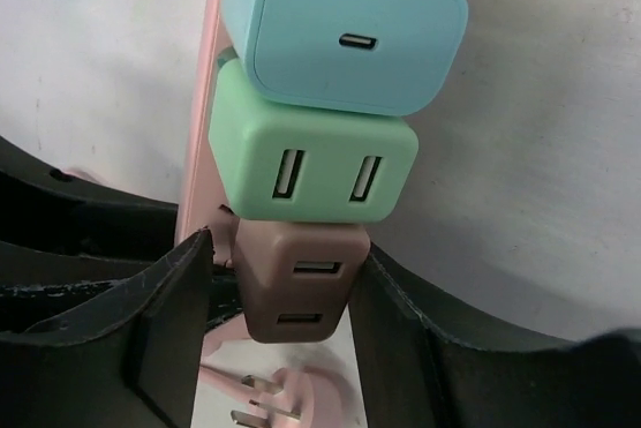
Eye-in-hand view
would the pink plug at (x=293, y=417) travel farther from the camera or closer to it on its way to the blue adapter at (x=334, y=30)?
closer
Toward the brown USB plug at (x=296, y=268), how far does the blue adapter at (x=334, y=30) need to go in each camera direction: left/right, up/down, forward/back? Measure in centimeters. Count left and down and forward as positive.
0.6, 4.9, 2.9
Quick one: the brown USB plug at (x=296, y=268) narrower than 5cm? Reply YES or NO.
YES
